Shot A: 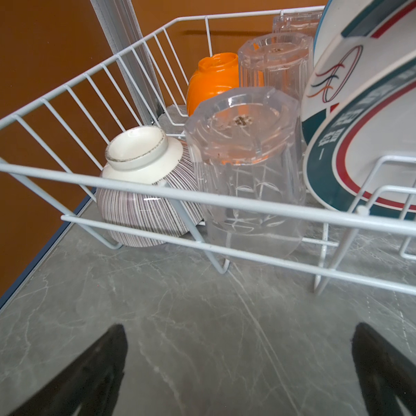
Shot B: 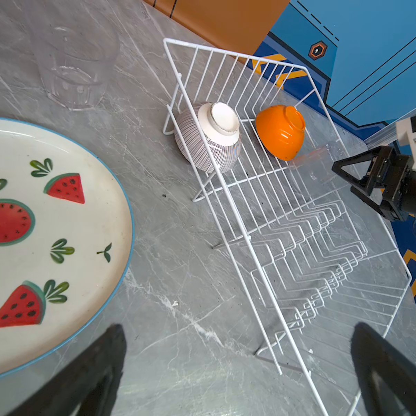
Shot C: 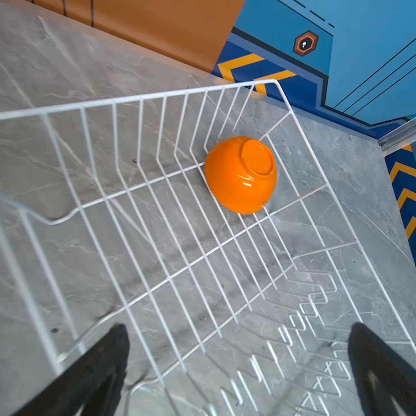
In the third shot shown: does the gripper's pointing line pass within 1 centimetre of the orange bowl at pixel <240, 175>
No

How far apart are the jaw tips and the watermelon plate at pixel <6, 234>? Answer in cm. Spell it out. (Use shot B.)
Twenty-three centimetres

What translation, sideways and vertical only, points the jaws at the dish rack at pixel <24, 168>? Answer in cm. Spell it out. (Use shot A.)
Eleven centimetres left and five centimetres up

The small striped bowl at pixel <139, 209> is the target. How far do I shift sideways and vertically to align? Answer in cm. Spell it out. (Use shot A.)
Seven centimetres left and zero centimetres up

